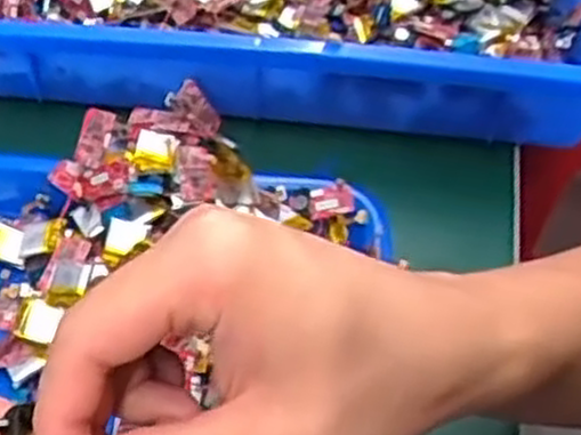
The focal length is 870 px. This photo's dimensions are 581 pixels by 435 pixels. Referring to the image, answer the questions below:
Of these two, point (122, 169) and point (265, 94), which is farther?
point (265, 94)

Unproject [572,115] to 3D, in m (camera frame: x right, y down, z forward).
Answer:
(0.137, -0.051, 0.454)

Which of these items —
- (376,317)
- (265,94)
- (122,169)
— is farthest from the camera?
(265,94)

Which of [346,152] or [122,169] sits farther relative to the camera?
[346,152]

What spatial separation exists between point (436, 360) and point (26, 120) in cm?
34.5

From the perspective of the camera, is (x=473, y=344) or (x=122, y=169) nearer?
(x=473, y=344)

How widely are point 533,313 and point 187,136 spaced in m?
0.206

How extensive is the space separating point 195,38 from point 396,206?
148 mm

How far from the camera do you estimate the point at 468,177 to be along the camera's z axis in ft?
1.602

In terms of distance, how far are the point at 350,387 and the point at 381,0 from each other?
32.5cm

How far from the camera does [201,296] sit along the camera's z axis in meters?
0.218

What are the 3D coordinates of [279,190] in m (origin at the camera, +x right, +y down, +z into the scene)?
(-0.006, -0.013, 0.421)

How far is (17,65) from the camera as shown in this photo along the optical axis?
46.2 cm

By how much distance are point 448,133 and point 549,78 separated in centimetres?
6.6

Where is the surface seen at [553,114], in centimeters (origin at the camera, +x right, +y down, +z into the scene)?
(12.8, -5.2, 45.4)

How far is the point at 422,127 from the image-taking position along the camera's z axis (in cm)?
48.2

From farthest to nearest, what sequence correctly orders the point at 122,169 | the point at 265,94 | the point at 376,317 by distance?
the point at 265,94, the point at 122,169, the point at 376,317

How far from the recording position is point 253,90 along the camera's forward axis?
0.463 m

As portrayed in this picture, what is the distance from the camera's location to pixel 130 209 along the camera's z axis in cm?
39.1

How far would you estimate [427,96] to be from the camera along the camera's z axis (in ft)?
1.505

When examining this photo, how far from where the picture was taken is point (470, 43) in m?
0.491

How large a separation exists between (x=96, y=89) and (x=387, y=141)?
6.48 inches

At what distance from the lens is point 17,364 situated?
0.373 metres
